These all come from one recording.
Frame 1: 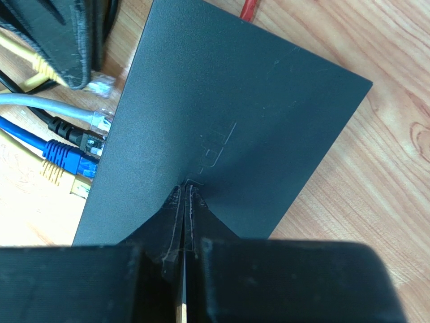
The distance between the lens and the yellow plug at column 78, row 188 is 160 millimetres.
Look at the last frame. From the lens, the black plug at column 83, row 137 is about 160 millimetres away.
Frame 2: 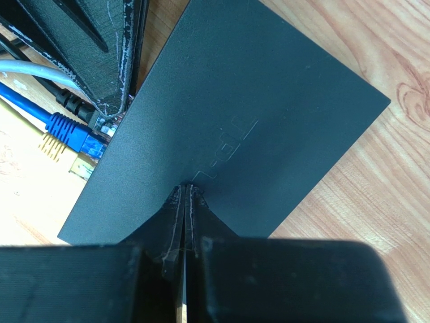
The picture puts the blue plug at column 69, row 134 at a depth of 146 millimetres.
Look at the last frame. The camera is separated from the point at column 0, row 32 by 156 millimetres.
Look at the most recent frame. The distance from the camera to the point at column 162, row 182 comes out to 148 millimetres.
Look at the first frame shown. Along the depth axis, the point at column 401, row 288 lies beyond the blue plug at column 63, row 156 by 36 millimetres.
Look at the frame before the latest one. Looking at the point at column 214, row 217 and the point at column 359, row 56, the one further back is the point at column 359, row 56.
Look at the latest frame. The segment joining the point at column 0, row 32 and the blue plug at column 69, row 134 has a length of 80 millimetres.
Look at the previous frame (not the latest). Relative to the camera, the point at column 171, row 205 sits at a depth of 117 millimetres.
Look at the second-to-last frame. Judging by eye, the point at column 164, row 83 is 131 millimetres from the camera.
